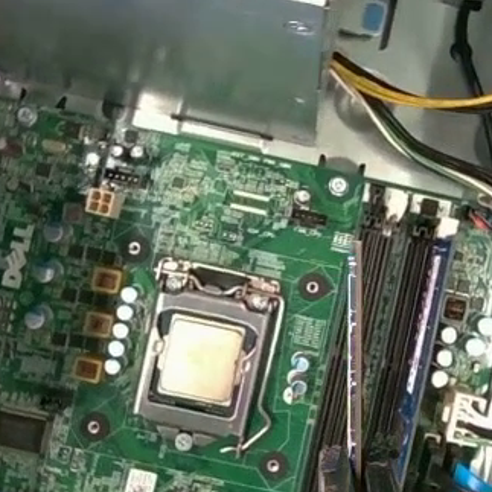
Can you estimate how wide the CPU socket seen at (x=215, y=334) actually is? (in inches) Something like 2.0 inches.
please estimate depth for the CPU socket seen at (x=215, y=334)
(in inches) Estimated at 9.6 inches.
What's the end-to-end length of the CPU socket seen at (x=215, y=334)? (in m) I'd say 0.072 meters.
